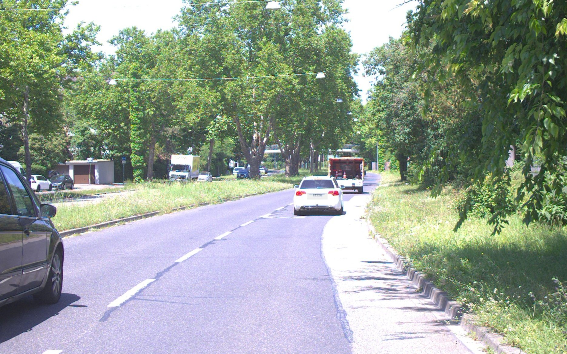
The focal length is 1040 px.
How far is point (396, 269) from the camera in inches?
683

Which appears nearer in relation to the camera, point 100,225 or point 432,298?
point 432,298

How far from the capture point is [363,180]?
223 feet

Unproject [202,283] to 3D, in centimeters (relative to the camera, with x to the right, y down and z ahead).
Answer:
(-113, 148, 1446)

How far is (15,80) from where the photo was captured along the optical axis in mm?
52908

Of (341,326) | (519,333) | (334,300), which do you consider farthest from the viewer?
(334,300)

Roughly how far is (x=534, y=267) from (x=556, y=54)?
488cm

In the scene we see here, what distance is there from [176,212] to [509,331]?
28658 mm

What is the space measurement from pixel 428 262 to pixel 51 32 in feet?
168

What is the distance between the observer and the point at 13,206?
10.0 metres

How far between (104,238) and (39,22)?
4157 centimetres

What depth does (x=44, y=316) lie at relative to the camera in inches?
429

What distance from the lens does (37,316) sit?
10.8m

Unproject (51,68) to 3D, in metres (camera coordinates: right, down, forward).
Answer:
(-12.29, -5.71, 54.85)

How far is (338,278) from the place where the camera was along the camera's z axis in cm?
1567

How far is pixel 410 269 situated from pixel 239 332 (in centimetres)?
608

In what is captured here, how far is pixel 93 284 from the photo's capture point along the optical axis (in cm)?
1430

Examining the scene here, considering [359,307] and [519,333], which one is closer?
[519,333]

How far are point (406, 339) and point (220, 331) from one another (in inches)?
70.3

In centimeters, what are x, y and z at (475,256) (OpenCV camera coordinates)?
(277, 114, 1498)

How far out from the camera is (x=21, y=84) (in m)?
52.9

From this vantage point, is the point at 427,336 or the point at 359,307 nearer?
the point at 427,336

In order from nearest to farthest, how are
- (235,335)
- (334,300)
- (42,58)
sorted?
(235,335)
(334,300)
(42,58)
